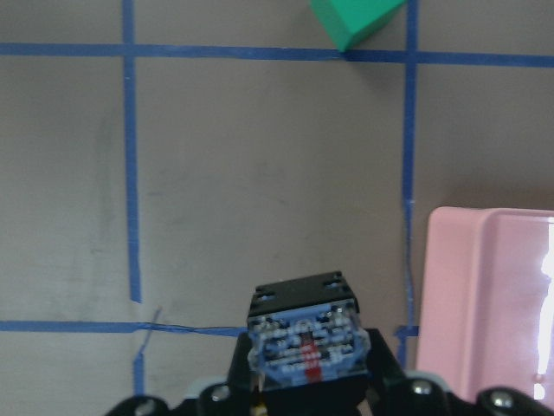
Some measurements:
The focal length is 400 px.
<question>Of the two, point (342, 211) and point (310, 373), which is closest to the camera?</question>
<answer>Point (310, 373)</answer>
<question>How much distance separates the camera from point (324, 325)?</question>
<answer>Approximately 0.124m</answer>
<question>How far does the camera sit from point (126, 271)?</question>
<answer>Approximately 0.349m</answer>
